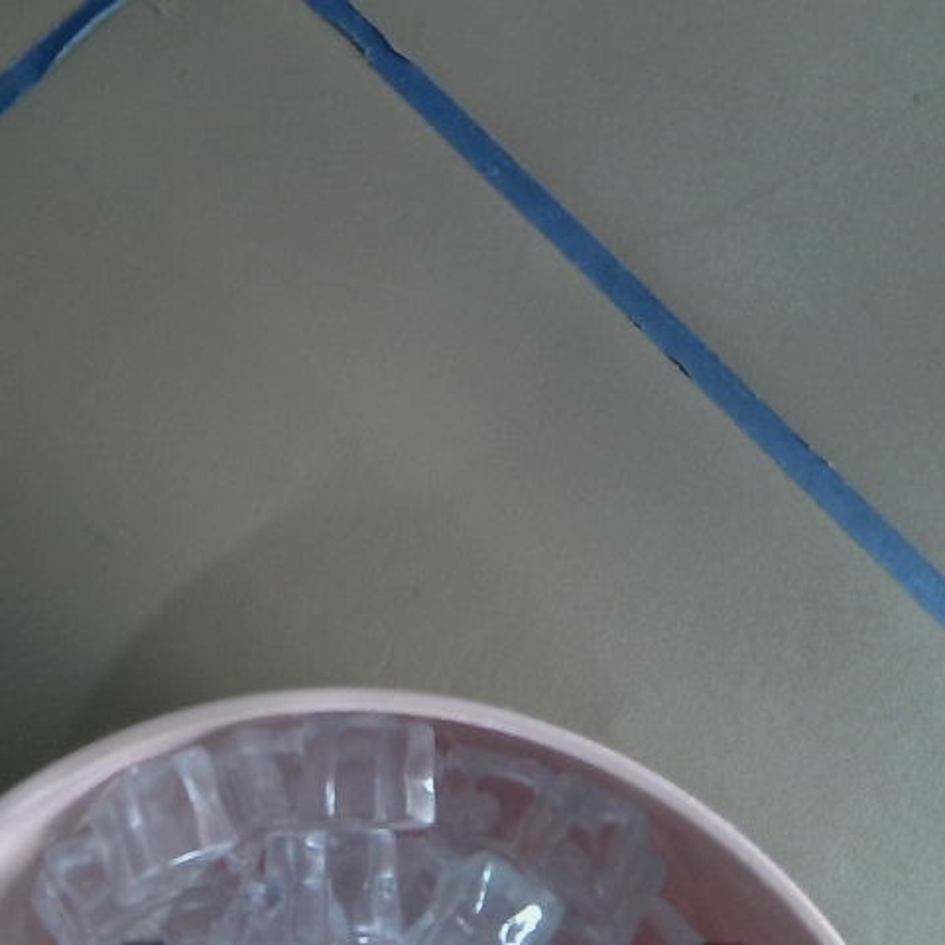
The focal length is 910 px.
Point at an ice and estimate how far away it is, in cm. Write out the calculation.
Position in the image: (489, 904)
Edge pixels: (434, 898), (558, 898)
Apparent size = 558 - 434 = 124 px
True size ≈ 2.5 cm
Depth = focal length · true size / apparent size = 910 · 2.5 / 124 = 18.3 cm
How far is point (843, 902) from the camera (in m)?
0.246
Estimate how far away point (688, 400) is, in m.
0.258
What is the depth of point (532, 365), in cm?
25.9
